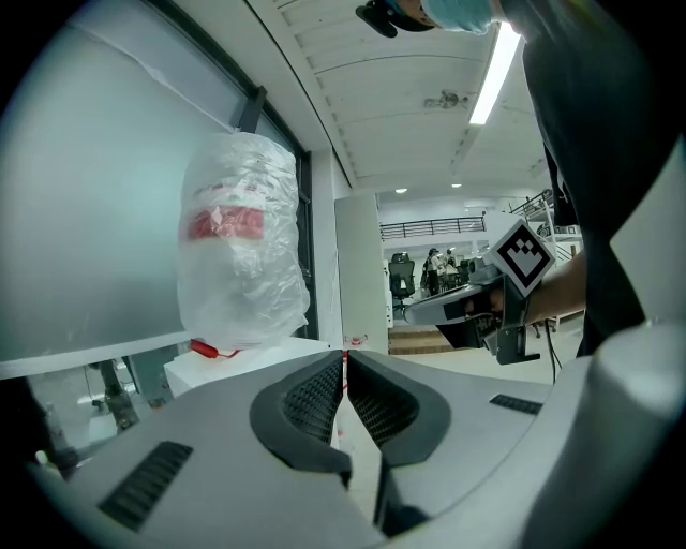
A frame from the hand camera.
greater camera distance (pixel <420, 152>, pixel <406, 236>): Pixel <406, 236>.
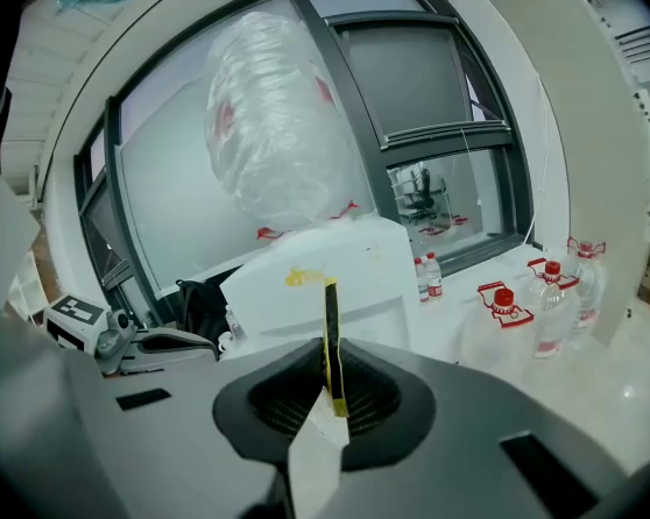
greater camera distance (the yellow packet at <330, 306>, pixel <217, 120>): Pixel <217, 120>.
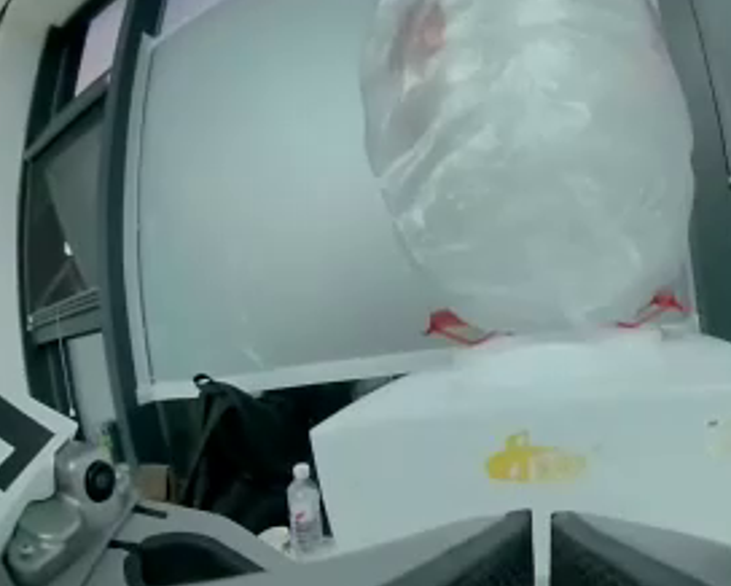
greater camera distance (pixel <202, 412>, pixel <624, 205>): Pixel <202, 412>.
